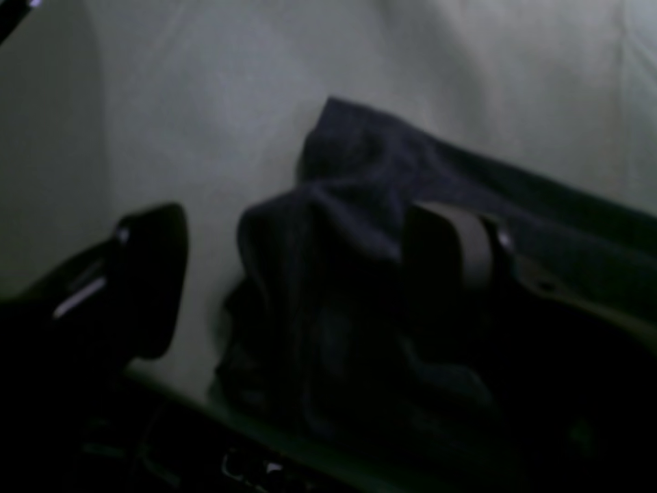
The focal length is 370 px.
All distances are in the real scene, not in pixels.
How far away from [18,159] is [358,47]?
0.665ft

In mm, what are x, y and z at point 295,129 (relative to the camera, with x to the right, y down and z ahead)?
(-18, -62, 197)

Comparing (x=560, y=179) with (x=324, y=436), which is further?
(x=560, y=179)

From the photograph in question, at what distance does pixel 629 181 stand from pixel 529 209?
0.051m

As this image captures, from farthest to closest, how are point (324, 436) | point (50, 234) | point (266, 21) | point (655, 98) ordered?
point (266, 21), point (655, 98), point (50, 234), point (324, 436)

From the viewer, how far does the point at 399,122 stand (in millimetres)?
179

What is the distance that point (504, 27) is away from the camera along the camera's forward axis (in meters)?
0.223

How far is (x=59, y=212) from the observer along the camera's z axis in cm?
17.9

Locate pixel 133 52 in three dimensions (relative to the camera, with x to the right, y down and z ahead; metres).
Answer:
(-0.121, -0.121, 0.222)

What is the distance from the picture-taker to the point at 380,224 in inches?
5.80

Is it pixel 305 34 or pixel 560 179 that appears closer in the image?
pixel 560 179

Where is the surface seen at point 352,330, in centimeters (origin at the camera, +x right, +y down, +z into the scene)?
(0.9, 3.3, 14.9)

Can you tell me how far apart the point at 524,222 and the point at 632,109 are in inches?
3.68

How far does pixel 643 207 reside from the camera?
17.7 cm

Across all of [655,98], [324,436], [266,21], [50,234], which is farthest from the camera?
[266,21]

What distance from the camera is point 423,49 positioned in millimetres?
217

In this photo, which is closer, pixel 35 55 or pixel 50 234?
pixel 50 234

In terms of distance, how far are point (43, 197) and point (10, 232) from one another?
0.92 inches

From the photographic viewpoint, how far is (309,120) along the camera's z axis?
0.200 meters

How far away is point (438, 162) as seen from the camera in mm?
172

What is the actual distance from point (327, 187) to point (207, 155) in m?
0.084

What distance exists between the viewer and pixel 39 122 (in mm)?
202

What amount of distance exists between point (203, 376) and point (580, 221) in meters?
0.175
